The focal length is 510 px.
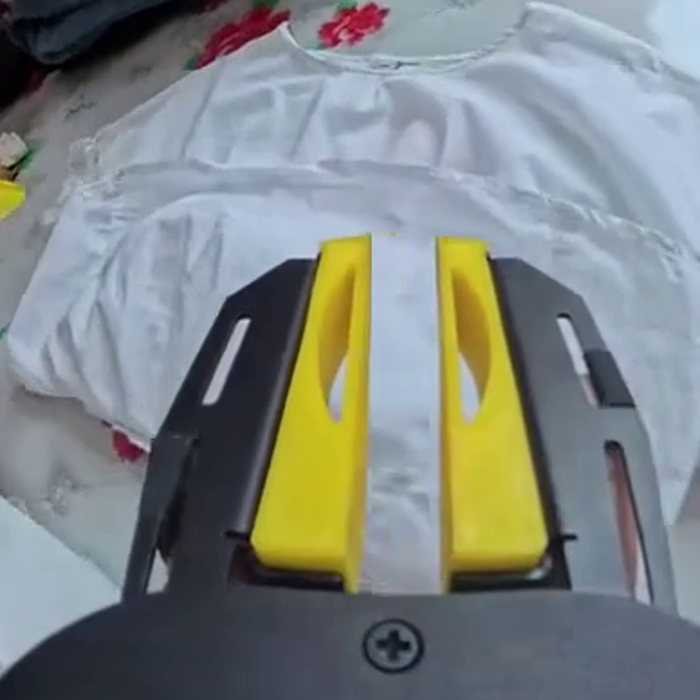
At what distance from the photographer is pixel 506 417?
0.077 metres

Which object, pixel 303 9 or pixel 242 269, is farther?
pixel 303 9

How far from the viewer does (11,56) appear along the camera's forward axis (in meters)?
0.808

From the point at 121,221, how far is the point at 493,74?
347mm

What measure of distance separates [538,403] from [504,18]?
43.6 cm

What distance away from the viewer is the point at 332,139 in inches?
15.19

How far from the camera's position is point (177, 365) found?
0.320 m

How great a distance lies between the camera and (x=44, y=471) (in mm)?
412

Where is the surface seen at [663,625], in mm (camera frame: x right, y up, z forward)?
(34, -33, 48)

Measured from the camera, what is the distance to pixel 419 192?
12.67 inches

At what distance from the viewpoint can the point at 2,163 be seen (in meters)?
0.661

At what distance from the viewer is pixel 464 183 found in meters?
0.310

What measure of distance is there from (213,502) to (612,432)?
6.0 cm

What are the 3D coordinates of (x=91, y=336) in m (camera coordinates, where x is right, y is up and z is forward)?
(-0.195, 0.005, 0.359)

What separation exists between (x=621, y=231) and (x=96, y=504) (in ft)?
1.368

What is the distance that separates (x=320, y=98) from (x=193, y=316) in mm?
227

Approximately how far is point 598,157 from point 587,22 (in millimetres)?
149

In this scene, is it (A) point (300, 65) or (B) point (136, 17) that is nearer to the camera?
(A) point (300, 65)

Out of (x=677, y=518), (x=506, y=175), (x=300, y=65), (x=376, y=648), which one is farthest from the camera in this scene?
(x=300, y=65)

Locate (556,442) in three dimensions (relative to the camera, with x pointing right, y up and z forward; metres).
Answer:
(0.030, -0.015, 0.072)

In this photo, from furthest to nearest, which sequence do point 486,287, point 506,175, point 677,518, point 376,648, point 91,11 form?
1. point 91,11
2. point 506,175
3. point 677,518
4. point 486,287
5. point 376,648

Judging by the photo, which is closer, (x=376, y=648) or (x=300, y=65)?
(x=376, y=648)

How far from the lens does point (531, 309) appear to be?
0.092 metres
